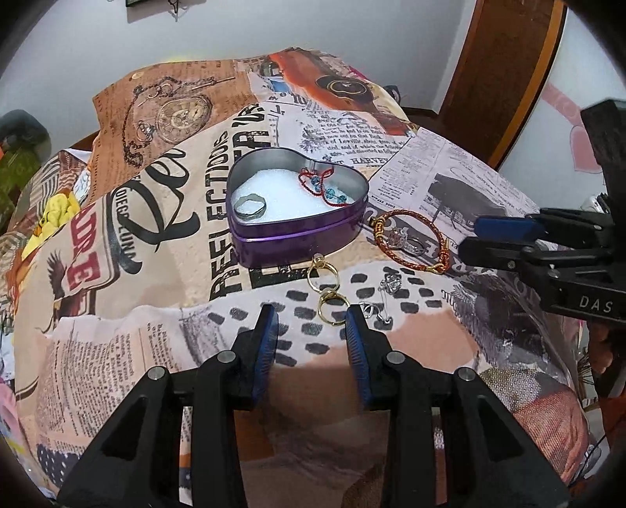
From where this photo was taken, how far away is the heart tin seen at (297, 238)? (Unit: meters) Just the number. 0.137
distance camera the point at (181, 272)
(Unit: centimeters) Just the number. 15.2
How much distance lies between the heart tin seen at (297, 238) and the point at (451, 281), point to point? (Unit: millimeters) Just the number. 108
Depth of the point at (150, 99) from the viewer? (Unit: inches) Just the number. 13.7
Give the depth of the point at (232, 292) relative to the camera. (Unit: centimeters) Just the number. 13.3
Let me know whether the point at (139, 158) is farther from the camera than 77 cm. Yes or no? no
